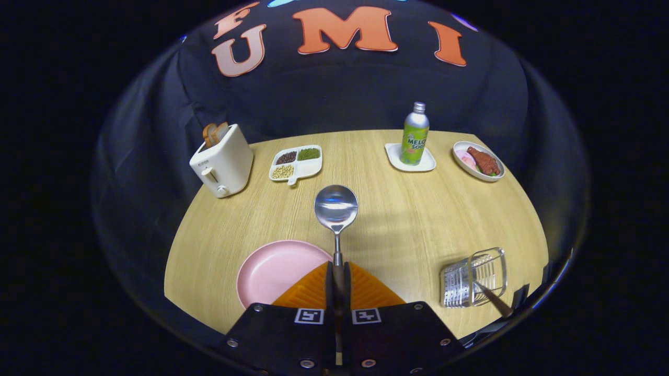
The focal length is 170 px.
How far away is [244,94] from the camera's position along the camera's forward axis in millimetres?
550

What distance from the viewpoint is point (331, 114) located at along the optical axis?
0.635 m

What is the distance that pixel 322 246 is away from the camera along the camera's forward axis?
1.029 ft

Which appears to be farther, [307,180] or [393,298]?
[307,180]

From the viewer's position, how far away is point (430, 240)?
0.940 ft

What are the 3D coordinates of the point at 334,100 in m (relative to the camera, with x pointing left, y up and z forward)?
(0.014, 0.429, 0.576)

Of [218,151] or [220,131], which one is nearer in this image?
[218,151]

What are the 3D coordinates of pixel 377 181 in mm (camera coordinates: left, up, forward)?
(-97, 39, 420)

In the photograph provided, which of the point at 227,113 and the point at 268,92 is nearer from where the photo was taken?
the point at 268,92

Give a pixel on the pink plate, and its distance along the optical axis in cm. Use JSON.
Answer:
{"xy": [272, 269], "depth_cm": 27.6}

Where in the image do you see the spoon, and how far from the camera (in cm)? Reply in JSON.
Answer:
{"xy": [336, 208], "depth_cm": 15.2}

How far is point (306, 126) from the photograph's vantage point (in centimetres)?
69.9

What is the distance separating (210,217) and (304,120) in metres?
0.574

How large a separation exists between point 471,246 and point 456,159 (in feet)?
1.028

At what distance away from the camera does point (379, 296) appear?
82mm

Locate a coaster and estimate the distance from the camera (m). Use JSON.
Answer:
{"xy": [393, 154], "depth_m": 0.486}

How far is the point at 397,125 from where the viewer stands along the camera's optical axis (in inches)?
25.28

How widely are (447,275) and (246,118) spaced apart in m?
0.971

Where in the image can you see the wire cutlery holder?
(473, 278)

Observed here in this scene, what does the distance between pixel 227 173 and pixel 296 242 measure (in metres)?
0.288

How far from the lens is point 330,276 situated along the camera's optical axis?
0.109 meters
